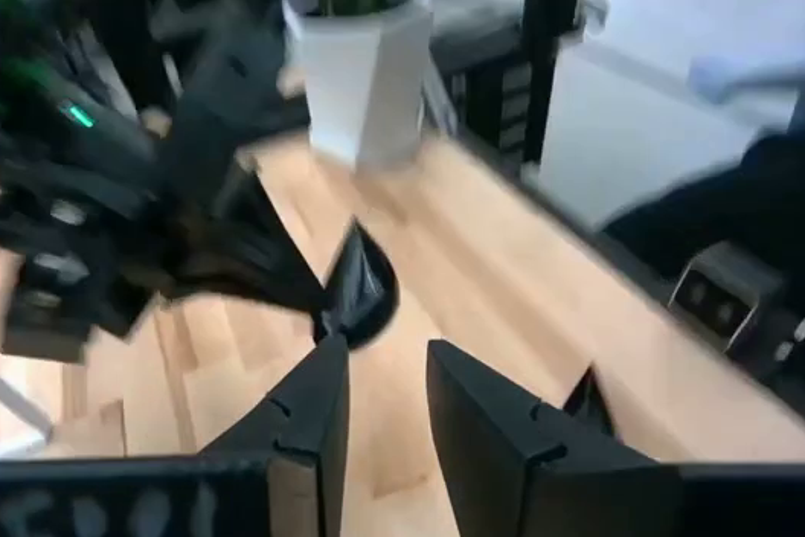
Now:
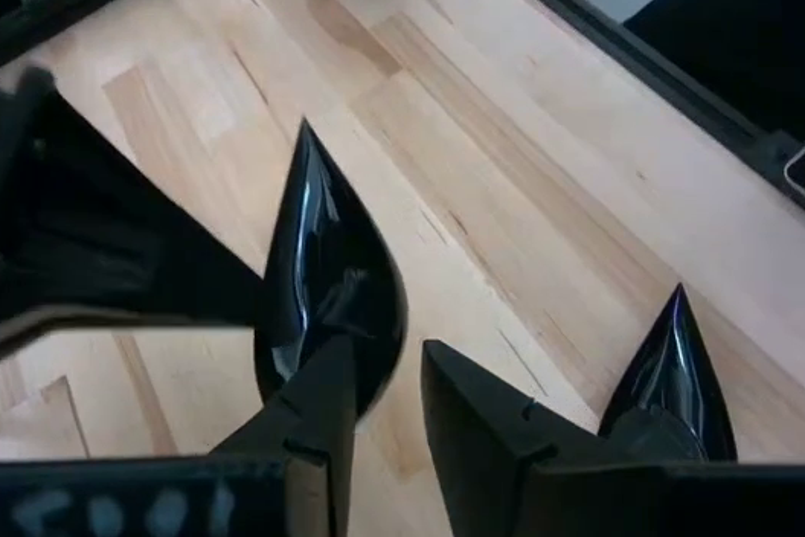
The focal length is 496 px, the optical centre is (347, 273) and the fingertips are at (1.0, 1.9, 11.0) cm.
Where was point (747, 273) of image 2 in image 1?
[645, 364]
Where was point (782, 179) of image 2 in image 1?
[671, 303]
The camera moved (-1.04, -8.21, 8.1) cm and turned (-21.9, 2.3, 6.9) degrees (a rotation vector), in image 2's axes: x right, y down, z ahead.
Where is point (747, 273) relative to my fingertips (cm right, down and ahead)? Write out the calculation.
Match in image 1: (645, 364)
Lens distortion: small
Corrected for the turn = (645, 364) rotated by (21.9, -2.3, -6.9) degrees = (620, 137)
Shift in y = 137 - 273 = -136 px
Pixels from centre = 137 - 273 = -136 px
Depth = (focal length * move down - pixels from centre * move ahead) / shift = (496 * (-8.21) - (-136) * 8.1) / (-136) = (-4072.16 - (-1101.6)) / (-136) = -2970.56 / (-136) = 21.8 cm
Right of the camera ~ 17.9 cm
Down from the camera ~ 0.0 cm
From the fingertips = (right, down, depth) - fingertips = (17.9, 0.0, 21.8) - (1.0, 1.9, 11.0) = (16.9, -1.9, 10.8) cm
Between the fingers? no
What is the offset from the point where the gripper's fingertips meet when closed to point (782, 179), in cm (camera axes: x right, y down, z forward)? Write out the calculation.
Match in image 1: (671, 303)
Lens distortion: small
Corrected for the turn = (671, 303) rotated by (21.9, -2.3, -6.9) degrees = (653, 69)
Shift in x = 653 - 782 = -129 px
Pixels from centre = 653 - 347 = 306 px
Depth = (focal length * move right - pixels from centre * move ahead) / shift = (496 * (-1.04) - 306 * 8.1) / (-129) = (-515.84 - 2478.6) / (-129) = -2994.44 / (-129) = 23.2 cm
Right of the camera ~ 20.7 cm
Down from the camera ~ -4.5 cm
From the fingertips = (right, down, depth) - fingertips = (20.7, -4.5, 23.2) - (1.0, 1.9, 11.0) = (19.7, -6.4, 12.2) cm
Between the fingers? no
